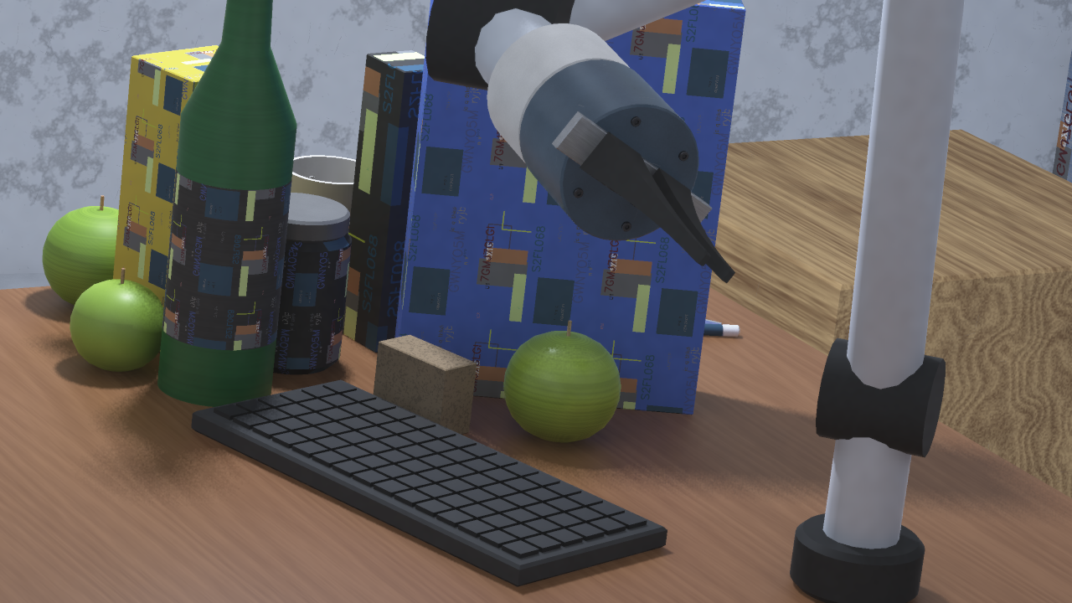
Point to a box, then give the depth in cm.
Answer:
[426,381], 269.2 cm

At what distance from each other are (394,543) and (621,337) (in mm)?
325

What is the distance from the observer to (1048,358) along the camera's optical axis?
4.049 m

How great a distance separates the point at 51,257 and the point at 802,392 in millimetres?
529

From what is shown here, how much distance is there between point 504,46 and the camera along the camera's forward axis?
210.5 cm

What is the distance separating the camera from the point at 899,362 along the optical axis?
2452 millimetres

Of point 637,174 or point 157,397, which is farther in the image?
point 157,397

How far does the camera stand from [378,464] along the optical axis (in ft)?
8.501

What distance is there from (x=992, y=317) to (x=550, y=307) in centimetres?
130.2

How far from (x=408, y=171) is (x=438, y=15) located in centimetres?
68.1

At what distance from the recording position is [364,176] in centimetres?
283.5

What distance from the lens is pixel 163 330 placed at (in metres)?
2.718

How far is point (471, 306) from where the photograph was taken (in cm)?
276.3

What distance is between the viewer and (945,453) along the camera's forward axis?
9.121 ft

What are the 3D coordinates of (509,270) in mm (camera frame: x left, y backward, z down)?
(18, -2756, -21)

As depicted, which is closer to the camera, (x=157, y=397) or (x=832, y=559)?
(x=832, y=559)

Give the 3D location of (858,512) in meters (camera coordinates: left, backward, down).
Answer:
(-0.195, -2.489, 0.127)
